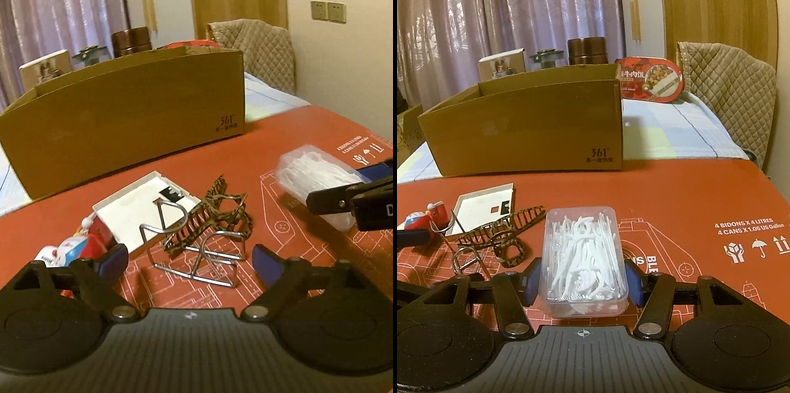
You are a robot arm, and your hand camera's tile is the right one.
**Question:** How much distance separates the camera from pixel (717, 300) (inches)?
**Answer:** Somewhere near 2.9 inches.

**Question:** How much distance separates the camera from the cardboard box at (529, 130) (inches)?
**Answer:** Somewhere near 11.4 inches.

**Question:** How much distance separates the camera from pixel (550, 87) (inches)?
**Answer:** Somewhere near 9.7 inches.

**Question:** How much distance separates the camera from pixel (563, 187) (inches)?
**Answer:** Somewhere near 11.8 inches.

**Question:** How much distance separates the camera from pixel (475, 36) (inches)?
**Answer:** Somewhere near 43.9 inches.

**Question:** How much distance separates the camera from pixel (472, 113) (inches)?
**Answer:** Somewhere near 10.8 inches.

